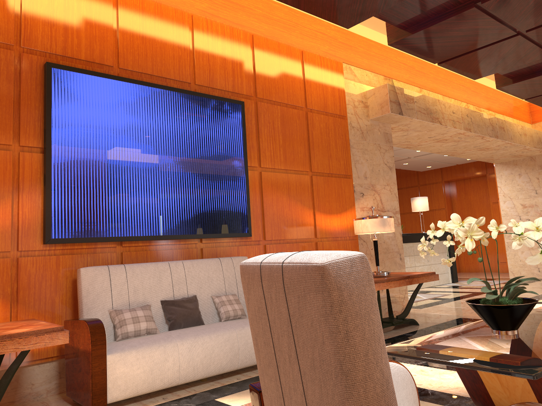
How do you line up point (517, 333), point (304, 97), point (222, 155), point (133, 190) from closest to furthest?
point (517, 333), point (133, 190), point (222, 155), point (304, 97)

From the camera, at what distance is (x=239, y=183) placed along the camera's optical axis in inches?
191

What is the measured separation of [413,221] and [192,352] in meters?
12.1

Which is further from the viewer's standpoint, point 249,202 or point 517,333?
point 249,202

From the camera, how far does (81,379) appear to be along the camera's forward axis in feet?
10.2

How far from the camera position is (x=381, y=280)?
4.87m

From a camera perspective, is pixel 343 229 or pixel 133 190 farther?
pixel 343 229

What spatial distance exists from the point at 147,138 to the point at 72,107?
0.68 metres

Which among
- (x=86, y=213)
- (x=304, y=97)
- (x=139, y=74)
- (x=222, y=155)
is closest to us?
(x=86, y=213)

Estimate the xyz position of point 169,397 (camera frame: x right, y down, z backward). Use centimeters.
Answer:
(-72, 150, -329)

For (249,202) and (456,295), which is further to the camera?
(456,295)

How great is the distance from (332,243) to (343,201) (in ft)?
1.92

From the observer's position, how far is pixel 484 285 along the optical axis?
9529 millimetres

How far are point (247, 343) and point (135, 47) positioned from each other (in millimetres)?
2834

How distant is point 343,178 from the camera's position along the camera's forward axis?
19.8 ft

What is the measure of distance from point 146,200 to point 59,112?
1011 millimetres

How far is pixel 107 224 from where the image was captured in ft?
12.8

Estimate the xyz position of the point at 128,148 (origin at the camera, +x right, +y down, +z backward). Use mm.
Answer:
(-1245, -311, -4109)

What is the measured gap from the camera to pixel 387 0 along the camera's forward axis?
4.50 meters

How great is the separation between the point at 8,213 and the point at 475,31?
503 cm

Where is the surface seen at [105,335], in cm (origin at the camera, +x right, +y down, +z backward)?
(-109, 99, -308)

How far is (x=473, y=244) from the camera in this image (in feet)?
7.50

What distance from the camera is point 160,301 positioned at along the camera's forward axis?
380 centimetres
